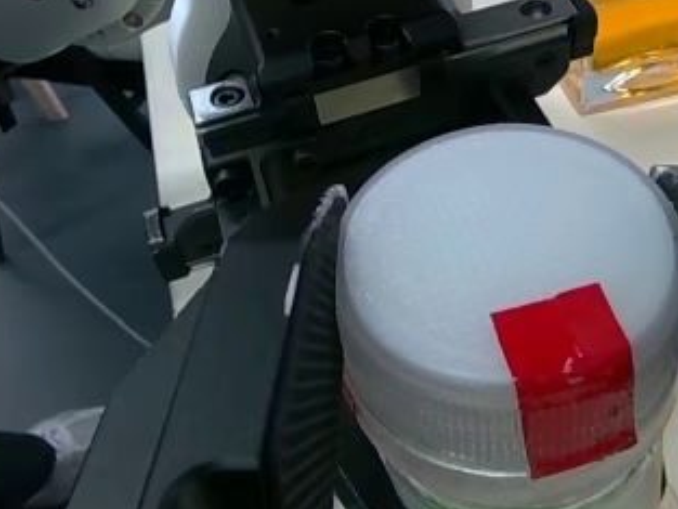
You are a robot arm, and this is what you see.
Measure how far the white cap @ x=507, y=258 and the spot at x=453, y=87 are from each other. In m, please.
It comes to 0.071 m.
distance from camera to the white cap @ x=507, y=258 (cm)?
It's roughly 8.4 cm from the lens.
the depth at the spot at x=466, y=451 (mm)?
Looks like 82 mm.
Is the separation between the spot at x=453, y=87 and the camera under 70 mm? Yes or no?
no
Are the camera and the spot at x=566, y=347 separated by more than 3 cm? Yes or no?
yes
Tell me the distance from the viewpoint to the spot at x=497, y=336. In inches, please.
The camera is 3.1 in from the spot at x=497, y=336.
